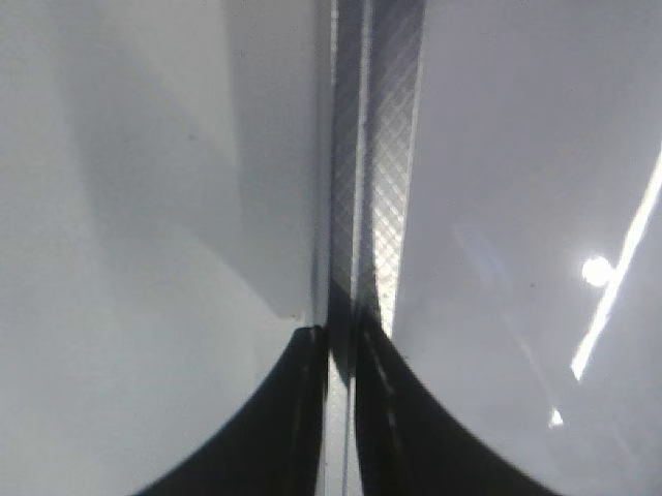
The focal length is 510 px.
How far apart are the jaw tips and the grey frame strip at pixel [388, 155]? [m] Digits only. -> 0.052
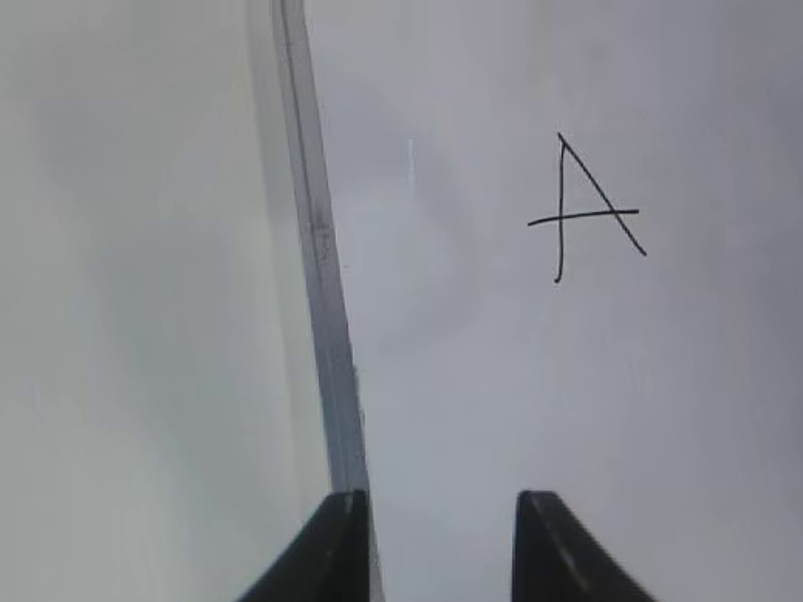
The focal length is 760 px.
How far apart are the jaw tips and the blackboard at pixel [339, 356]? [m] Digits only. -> 0.261
